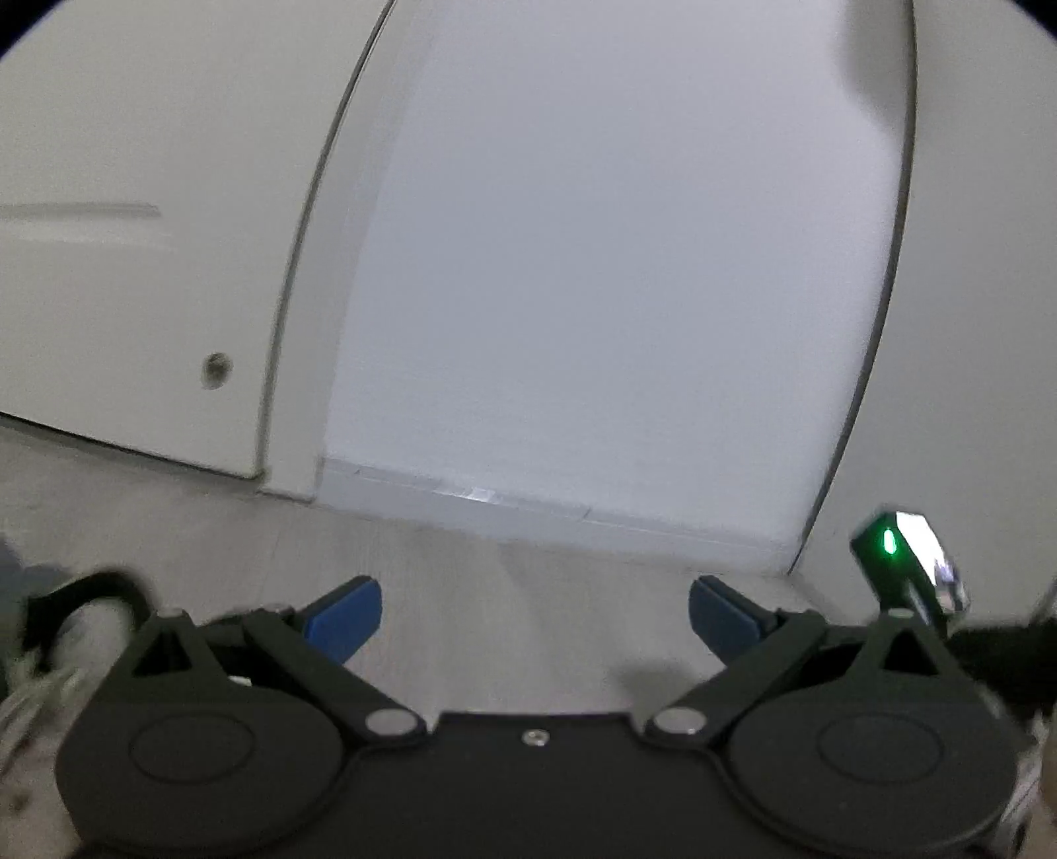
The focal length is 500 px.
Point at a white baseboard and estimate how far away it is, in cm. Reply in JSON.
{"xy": [350, 487], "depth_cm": 56.4}
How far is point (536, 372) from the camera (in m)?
0.579
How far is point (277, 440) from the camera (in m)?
0.530
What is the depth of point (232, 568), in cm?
39.0
